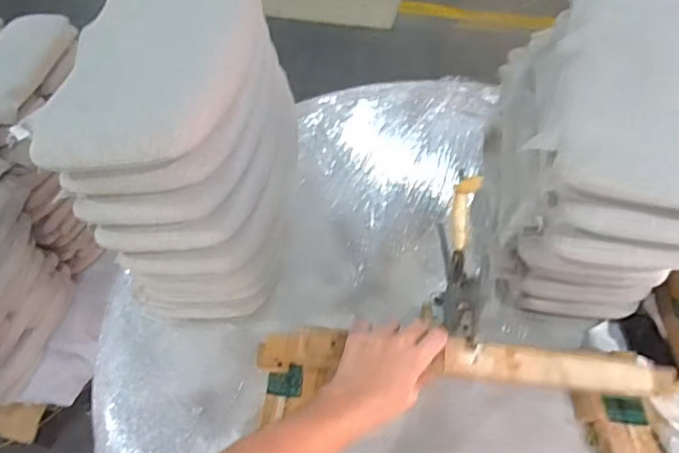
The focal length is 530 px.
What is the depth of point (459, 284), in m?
0.631
